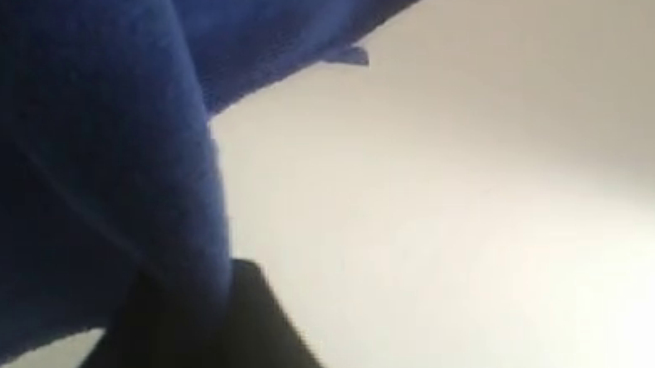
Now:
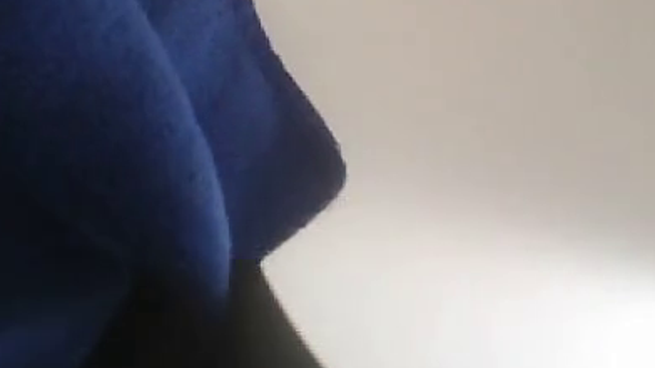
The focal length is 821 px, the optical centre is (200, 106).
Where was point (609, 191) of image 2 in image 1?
[623, 4]
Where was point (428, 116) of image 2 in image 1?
out of view
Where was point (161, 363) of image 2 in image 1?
on the gripper
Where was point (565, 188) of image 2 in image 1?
out of view
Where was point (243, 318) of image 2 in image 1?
on the gripper
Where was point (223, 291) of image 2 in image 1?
on the gripper
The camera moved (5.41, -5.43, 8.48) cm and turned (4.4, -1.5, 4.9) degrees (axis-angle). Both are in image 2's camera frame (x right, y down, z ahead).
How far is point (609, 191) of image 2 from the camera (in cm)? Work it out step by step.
In image 1: (623, 4)
Lens distortion: small
Without the rotation = (623, 4) rotated by (-4.4, 1.5, -4.9) degrees = (639, 30)
Parallax in y = 30 − 191 = -161 px
Pixels from centre = 30 − 106 = -76 px
Depth = (focal length × move down − pixels from centre × move ahead) / parallax = (821 × (-5.43) − (-76) × 8.48) / (-161) = (-4458.03 − (-644.48)) / (-161) = -3813.55 / (-161) = 23.7 cm
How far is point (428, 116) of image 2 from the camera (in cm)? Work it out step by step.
In image 1: out of view, so can't triangulate
Depth ≈ 19.3 cm
